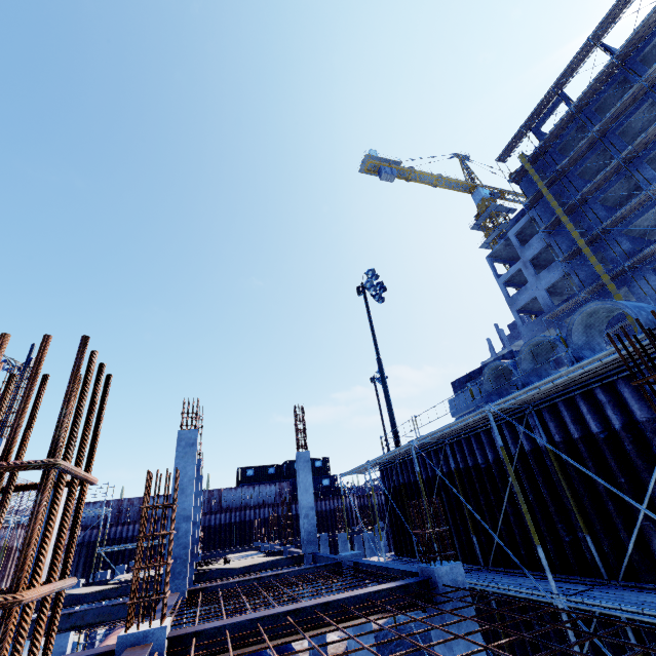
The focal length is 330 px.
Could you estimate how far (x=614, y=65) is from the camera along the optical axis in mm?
28313

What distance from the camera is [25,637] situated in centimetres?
111

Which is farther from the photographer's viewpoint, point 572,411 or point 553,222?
point 553,222

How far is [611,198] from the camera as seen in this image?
30.6 meters

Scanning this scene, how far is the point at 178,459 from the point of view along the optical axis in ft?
32.9

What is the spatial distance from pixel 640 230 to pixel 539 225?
330 inches

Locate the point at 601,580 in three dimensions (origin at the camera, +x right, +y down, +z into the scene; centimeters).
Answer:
(600, 555, 721)

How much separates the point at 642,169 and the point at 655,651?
3684cm

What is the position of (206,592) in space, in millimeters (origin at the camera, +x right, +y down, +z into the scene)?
(-3262, 7147, 8874)

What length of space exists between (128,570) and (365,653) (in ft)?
73.8

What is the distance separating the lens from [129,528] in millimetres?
31796

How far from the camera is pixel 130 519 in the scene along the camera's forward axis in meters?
34.1

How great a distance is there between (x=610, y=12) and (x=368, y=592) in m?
45.7

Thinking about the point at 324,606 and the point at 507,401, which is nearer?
the point at 324,606

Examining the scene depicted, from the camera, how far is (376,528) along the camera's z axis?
2923 centimetres

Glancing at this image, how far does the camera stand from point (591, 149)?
30.4 meters

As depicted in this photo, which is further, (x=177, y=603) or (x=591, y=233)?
(x=591, y=233)

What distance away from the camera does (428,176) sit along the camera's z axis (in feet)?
189

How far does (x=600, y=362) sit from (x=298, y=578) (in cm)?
910

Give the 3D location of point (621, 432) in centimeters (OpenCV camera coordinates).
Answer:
(635, 227, 709)

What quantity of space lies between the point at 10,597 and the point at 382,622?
16.9 m

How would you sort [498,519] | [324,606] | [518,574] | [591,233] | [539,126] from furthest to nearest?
[539,126] → [591,233] → [498,519] → [518,574] → [324,606]

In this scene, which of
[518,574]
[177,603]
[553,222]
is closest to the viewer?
[177,603]
